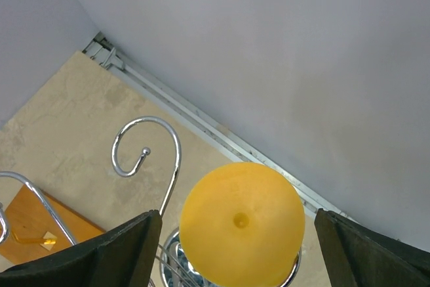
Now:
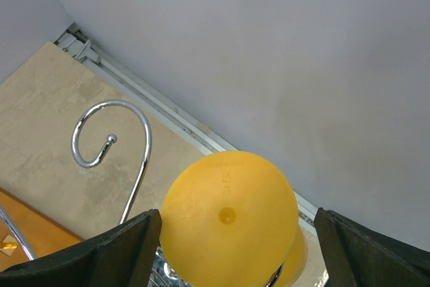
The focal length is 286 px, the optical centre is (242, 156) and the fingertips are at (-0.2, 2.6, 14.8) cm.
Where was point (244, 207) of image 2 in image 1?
[257, 213]
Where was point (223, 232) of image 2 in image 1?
[237, 235]
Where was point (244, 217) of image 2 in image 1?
[256, 222]
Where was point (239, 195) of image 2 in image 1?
[252, 202]
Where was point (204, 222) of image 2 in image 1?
[220, 225]
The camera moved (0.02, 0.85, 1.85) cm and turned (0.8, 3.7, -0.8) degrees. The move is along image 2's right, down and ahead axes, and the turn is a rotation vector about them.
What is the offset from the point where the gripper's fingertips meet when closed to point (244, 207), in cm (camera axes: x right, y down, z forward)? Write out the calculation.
Match in image 1: (257, 213)
Lens distortion: small
With the camera's turn undone = (257, 213) rotated by (-0.8, -3.7, 0.8) degrees = (238, 217)
Parallax in y = 217 − 207 = 10 px
Pixels from centre = 217 − 156 = 61 px
Depth = (focal length × move down − pixels from centre × move ahead) / parallax = (286 × 0.85 − 61 × 1.85) / 10 = (243.1 − 112.85) / 10 = 130.25 / 10 = 13.0 cm
Right of the camera = (x − centre x) × depth / focal length = (244 − 242) × 13.0 / 286 = 0.1 cm
Down from the camera = (y − centre y) × depth / focal length = (207 − 156) × 13.0 / 286 = 2.3 cm
Offset = (right, down, depth) − fingertips = (0.1, 2.3, 13.0) − (-0.2, 2.6, 14.8) = (0.3, -0.3, -1.8) cm
Is that point where the fingertips would close? maybe
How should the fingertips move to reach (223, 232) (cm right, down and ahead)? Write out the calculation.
Match in image 1: (237, 235)
Lens distortion: small
With the camera's turn undone = (237, 235) rotated by (-0.8, -3.7, 0.8) degrees = (217, 239)
Parallax in y = 239 − 232 = 7 px, too small to triangulate
Depth ≈ 12.9 cm
Right of the camera = (x − centre x) × depth / focal length = (223 − 242) × 12.9 / 286 = -0.9 cm
Down from the camera = (y − centre y) × depth / focal length = (232 − 156) × 12.9 / 286 = 3.4 cm
Offset = (right, down, depth) − fingertips = (-0.9, 3.4, 12.9) − (-0.2, 2.6, 14.8) = (-0.7, 0.8, -1.9) cm
Is that point where the fingertips would close? yes
